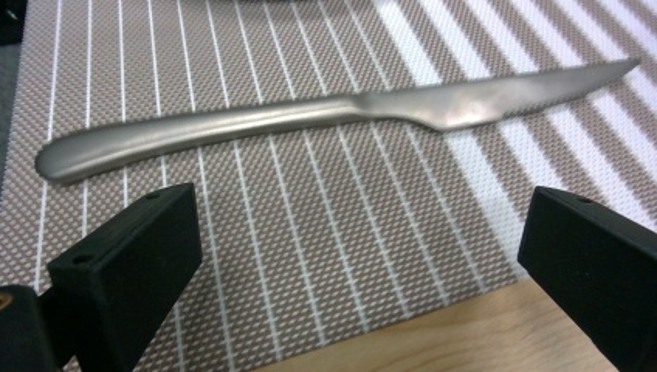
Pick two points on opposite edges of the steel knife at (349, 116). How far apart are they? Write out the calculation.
Real size ≈ 22.7 cm
Edge pixels: (36, 161), (619, 79)
Apparent size = √((619 - 36)² + (161 - 79)²) = 589 px
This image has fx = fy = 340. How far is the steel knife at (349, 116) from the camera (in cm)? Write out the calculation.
Distance from the camera = focal length · real size / apparent size = 340 · 22.7 / 589 = 13.1 cm
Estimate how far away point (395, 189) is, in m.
0.116
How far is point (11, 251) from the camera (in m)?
0.102
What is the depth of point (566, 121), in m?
0.133
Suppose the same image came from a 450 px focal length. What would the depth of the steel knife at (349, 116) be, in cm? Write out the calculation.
Distance from the camera = focal length · real size / apparent size = 450 · 22.7 / 589 = 17.3 cm
